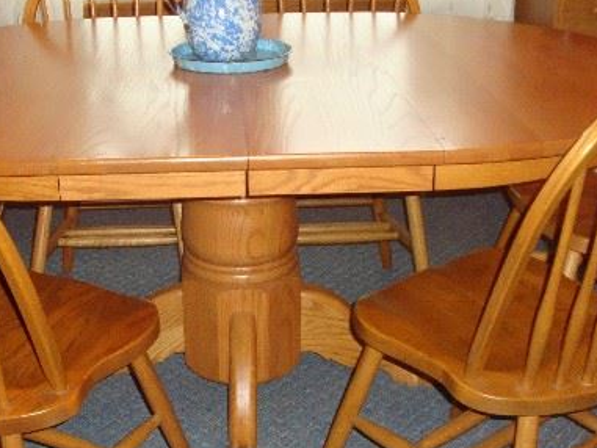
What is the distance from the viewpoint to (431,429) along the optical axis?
1.96 meters

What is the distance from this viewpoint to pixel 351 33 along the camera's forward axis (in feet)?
6.79

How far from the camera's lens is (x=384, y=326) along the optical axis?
1.49 metres

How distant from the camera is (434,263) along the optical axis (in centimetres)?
272

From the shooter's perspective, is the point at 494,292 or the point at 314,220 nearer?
the point at 494,292

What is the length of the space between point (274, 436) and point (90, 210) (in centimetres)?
142

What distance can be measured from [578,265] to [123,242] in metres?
1.03

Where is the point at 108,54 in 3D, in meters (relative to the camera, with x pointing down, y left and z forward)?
(-0.33, 0.37, 1.90)

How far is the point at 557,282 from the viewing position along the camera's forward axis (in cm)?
125

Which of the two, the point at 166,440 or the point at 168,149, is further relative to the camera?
the point at 166,440

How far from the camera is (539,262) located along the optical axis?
1.76 metres

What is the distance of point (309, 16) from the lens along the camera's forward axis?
2288 mm

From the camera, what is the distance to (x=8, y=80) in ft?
5.47

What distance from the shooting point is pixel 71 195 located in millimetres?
1276

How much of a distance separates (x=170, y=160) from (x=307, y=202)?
1.27 metres

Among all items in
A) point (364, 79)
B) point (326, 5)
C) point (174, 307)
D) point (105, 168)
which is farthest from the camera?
point (326, 5)

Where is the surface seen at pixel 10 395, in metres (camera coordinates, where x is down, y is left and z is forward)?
(0.23, 0.39, 1.30)

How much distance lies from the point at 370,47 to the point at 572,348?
820 mm

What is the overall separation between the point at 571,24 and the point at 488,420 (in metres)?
1.48

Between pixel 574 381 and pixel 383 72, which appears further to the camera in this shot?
pixel 383 72

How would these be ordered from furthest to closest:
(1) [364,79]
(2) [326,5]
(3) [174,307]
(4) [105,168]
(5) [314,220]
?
(5) [314,220] > (2) [326,5] > (3) [174,307] > (1) [364,79] > (4) [105,168]

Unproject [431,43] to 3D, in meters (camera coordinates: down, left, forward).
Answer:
(-0.35, -0.26, 1.97)

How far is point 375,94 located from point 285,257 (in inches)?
17.3
